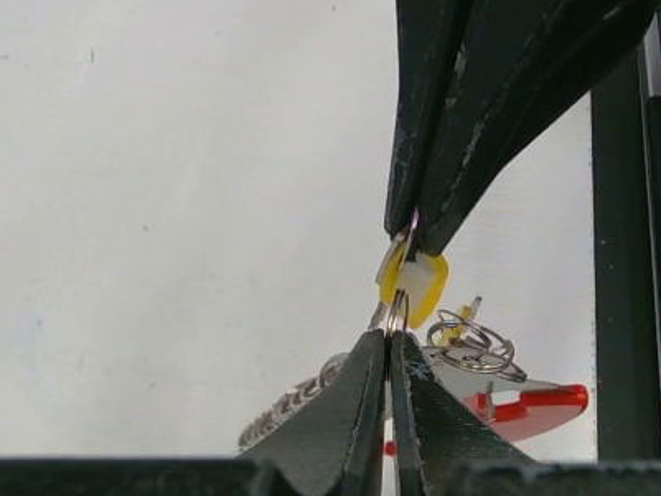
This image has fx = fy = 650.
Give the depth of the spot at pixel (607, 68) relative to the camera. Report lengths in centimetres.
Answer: 15.8
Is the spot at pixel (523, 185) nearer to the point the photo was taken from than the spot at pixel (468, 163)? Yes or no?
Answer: no
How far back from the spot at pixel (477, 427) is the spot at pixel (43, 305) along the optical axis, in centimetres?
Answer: 28.7
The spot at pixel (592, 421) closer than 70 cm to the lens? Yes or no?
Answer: yes
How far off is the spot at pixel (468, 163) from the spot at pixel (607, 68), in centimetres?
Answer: 5.0
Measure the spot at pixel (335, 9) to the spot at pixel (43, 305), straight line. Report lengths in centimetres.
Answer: 28.3
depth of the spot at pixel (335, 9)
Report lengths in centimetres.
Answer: 47.8
